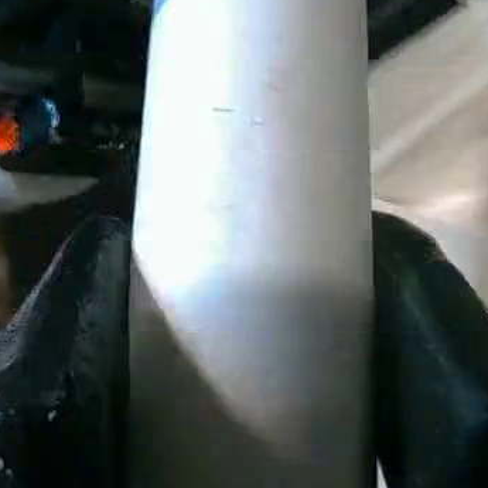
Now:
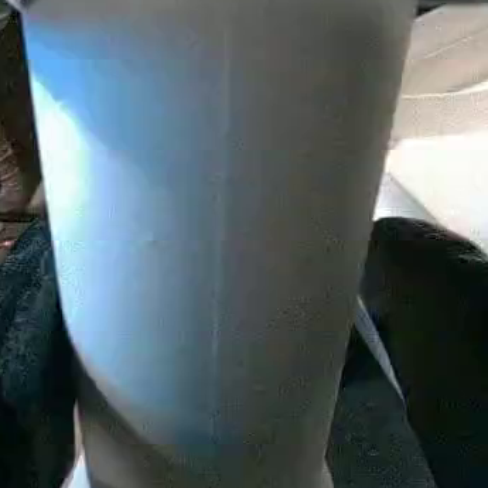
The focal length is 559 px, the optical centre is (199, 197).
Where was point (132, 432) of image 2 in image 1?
on the gripper
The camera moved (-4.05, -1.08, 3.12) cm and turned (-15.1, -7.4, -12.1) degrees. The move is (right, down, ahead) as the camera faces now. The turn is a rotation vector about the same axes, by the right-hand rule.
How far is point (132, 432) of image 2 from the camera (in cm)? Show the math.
Match in image 1: it moves with the camera, so can't triangulate
Depth by eye: about 7.7 cm
